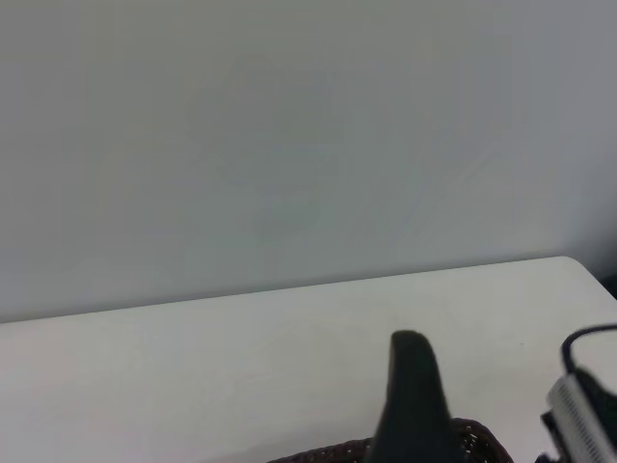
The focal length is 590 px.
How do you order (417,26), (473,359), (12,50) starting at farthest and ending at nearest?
(473,359), (417,26), (12,50)

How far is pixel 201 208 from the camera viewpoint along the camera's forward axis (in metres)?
0.675

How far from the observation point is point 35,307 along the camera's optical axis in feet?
2.341

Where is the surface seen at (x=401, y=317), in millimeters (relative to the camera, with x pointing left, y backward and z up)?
(-118, -808, -109)

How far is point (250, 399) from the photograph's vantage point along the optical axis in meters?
0.693

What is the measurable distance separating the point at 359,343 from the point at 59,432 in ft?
1.184

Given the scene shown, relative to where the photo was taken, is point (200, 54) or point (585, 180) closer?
point (200, 54)

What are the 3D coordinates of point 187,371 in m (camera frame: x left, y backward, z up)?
(0.152, -0.706, -0.159)

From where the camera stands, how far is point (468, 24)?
60.0 cm

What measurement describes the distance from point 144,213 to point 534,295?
1.850 ft

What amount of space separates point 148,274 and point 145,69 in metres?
0.279

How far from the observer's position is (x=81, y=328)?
72.2 centimetres

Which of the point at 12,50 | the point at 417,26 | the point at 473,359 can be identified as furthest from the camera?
the point at 473,359

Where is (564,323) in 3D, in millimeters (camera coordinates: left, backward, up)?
(-344, -822, -117)

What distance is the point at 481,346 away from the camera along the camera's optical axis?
2.512ft

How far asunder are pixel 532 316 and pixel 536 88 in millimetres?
319

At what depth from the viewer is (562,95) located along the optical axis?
2.321ft

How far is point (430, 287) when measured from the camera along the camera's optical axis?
34.12 inches

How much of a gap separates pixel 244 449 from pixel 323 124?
36.0cm

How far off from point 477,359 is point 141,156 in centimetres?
46.9

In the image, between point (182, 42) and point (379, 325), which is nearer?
point (182, 42)

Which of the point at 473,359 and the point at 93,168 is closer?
the point at 93,168

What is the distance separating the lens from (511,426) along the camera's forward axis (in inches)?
25.91
